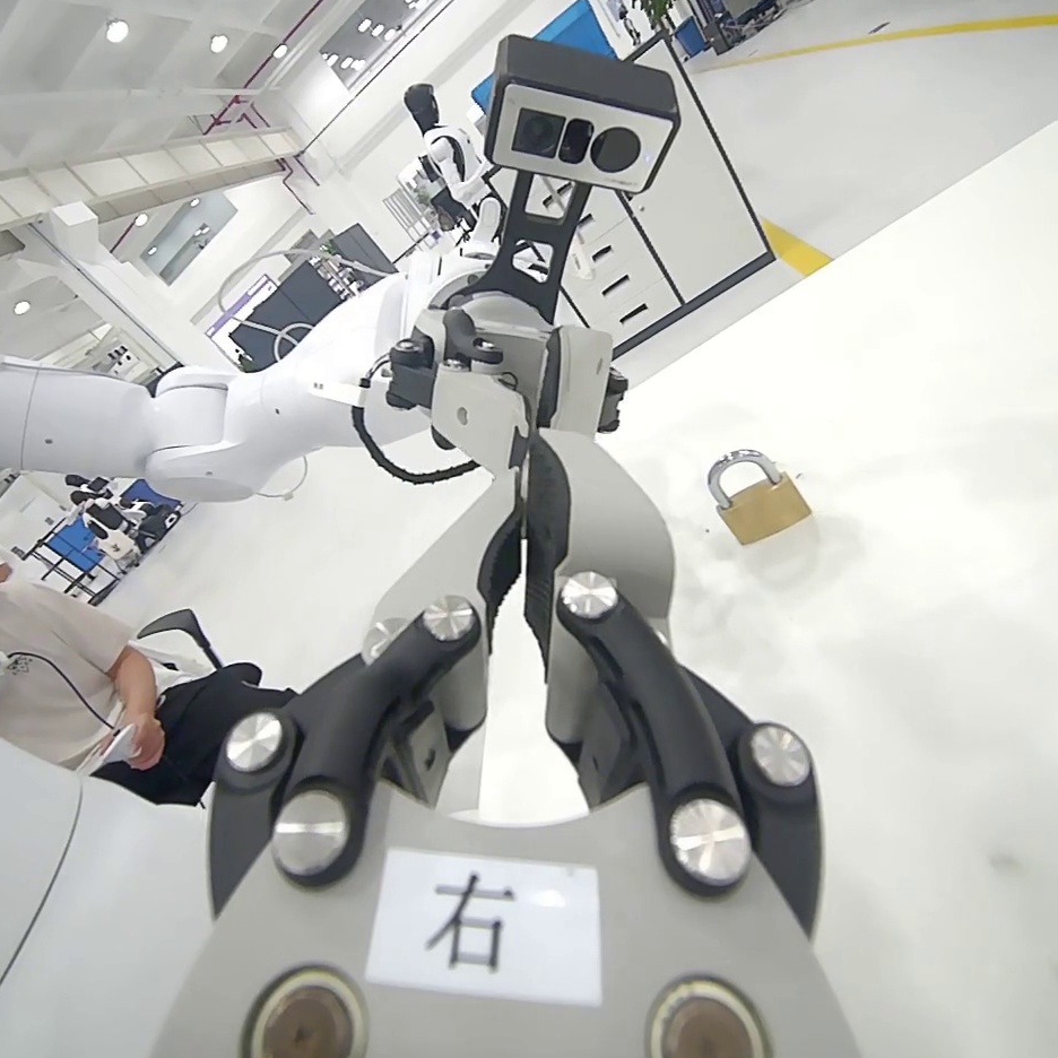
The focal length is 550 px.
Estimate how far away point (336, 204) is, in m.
5.499
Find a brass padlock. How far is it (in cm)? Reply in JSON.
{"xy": [771, 505], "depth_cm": 30.4}
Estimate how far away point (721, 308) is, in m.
1.905
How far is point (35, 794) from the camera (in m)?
0.317
